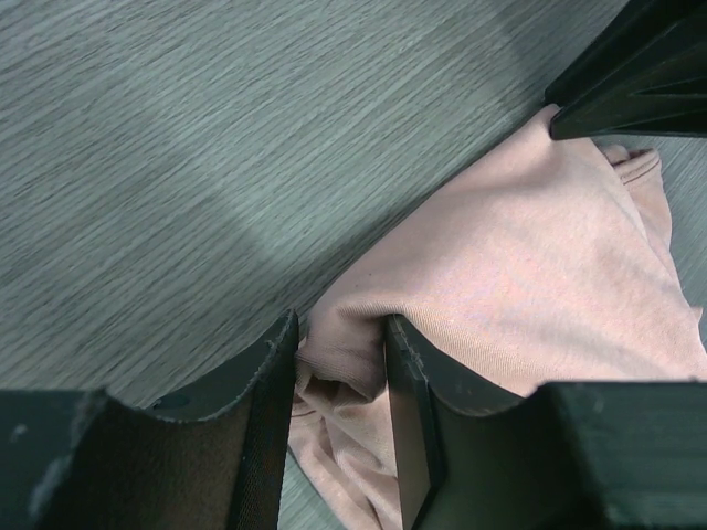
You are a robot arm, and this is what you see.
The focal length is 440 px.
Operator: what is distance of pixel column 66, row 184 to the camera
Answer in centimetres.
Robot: 14.4
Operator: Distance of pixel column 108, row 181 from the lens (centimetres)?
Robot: 14.9
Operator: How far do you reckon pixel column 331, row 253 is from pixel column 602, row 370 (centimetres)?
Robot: 13.1
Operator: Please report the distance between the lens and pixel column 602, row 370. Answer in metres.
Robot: 0.191
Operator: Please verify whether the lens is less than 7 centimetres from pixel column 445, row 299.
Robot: No.
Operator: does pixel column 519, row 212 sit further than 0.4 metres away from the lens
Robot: No.
